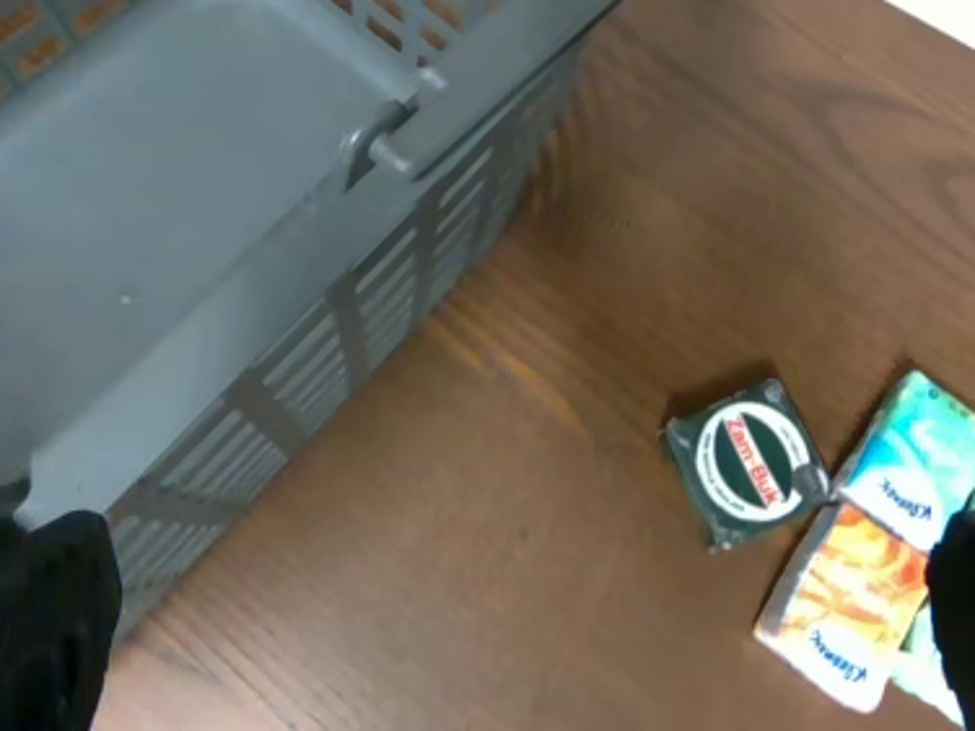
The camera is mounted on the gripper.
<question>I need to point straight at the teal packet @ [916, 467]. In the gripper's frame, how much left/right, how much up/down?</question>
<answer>The gripper should go 19.0 cm right and 18.9 cm down.</answer>
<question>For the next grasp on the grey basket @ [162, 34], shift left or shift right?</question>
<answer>Left, as far as I can tell.</answer>
